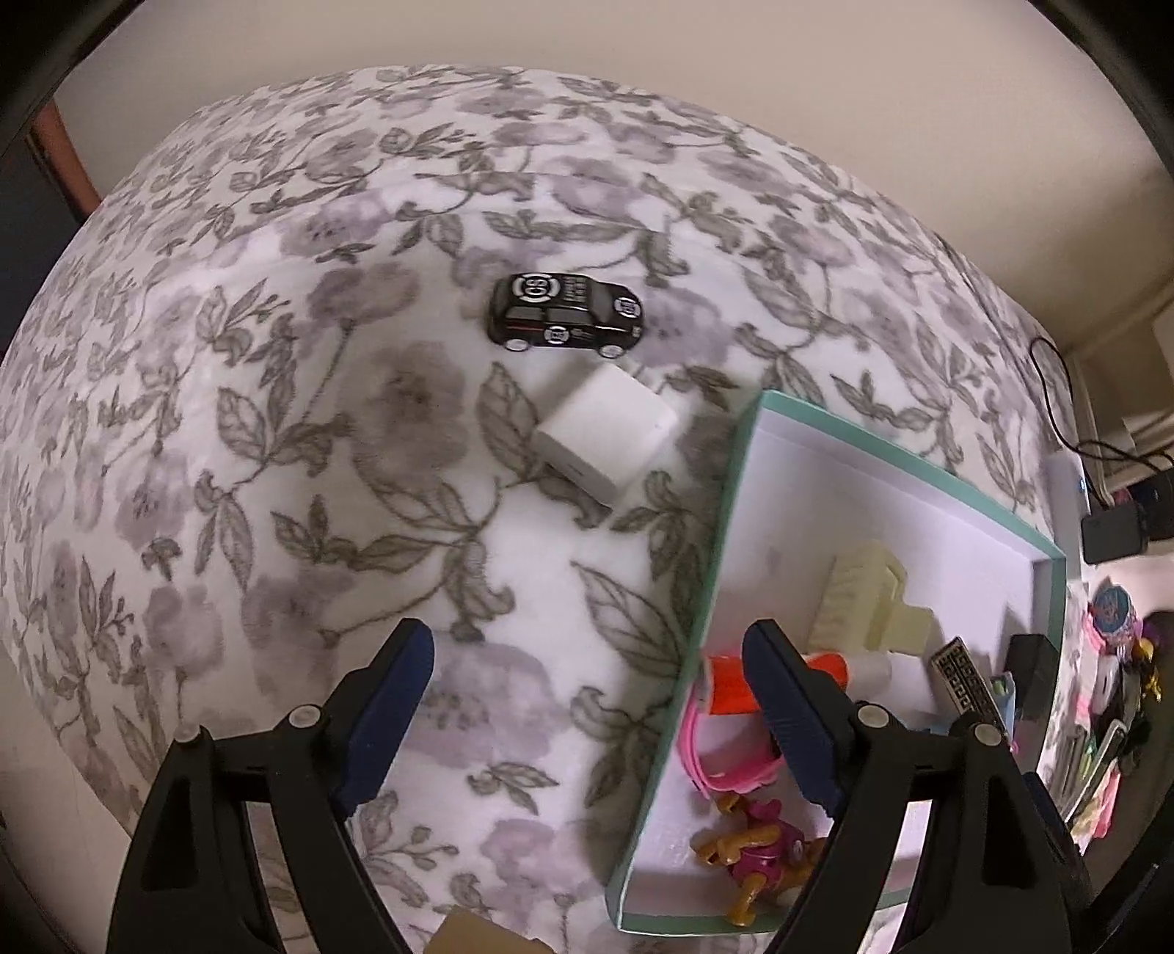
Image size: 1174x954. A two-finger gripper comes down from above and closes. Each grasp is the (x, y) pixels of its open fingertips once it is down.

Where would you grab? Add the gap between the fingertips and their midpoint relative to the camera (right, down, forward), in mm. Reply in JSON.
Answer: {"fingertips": [[544, 397], [665, 485]], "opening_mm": 63, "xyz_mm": [8, -26, 184]}

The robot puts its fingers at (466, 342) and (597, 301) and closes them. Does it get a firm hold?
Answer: No

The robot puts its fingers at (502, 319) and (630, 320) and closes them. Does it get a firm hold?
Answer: No

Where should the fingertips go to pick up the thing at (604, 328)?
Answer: [[473, 317], [658, 324]]

